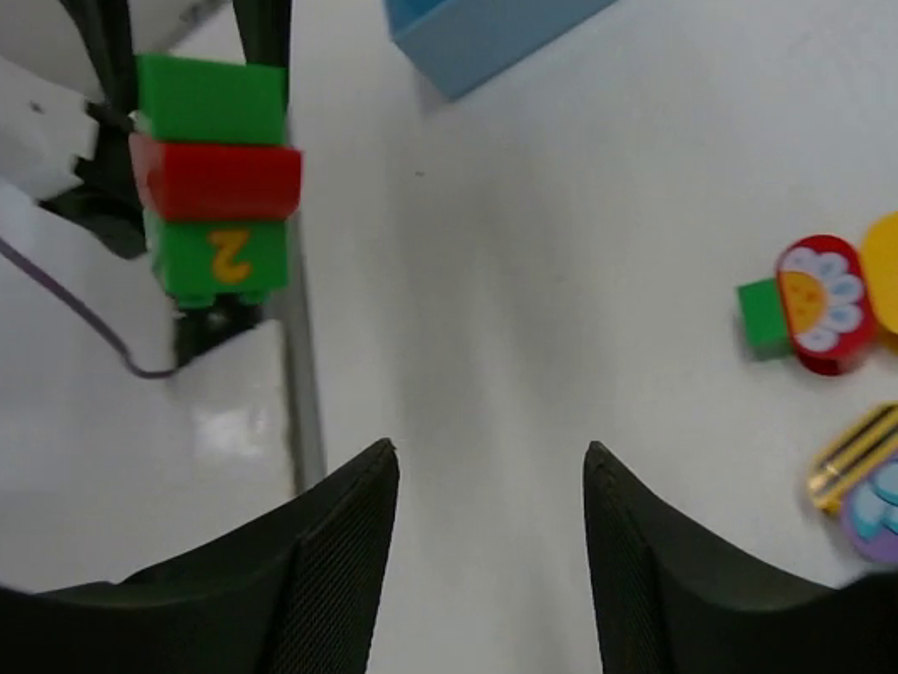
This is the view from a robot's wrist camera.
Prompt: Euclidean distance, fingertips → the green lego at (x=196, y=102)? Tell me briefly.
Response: Around 4 inches, I'd say.

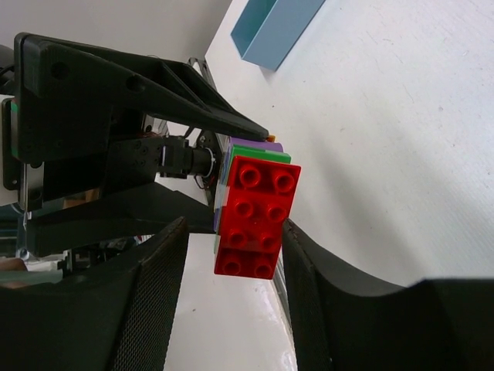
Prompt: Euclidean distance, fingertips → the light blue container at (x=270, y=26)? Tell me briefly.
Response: Around 16 inches, I'd say.

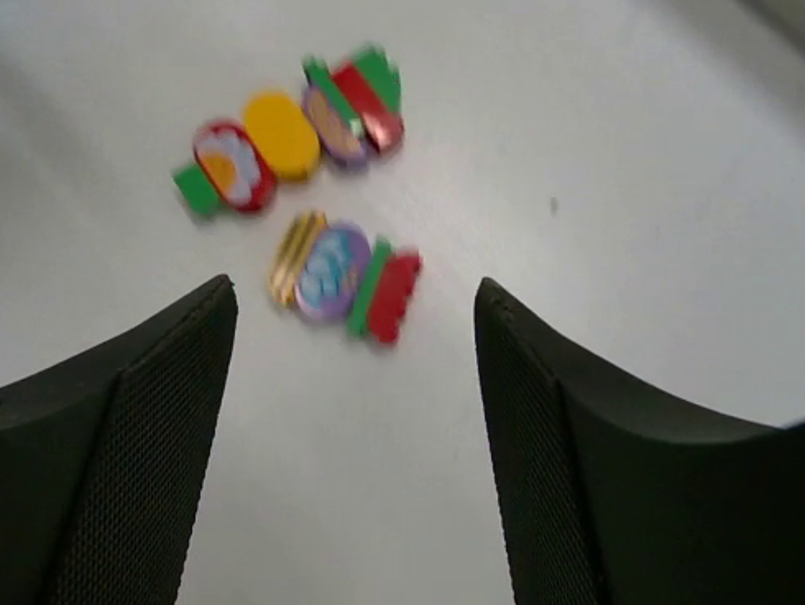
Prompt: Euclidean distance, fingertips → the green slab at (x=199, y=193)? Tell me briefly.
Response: Around 12 inches, I'd say.

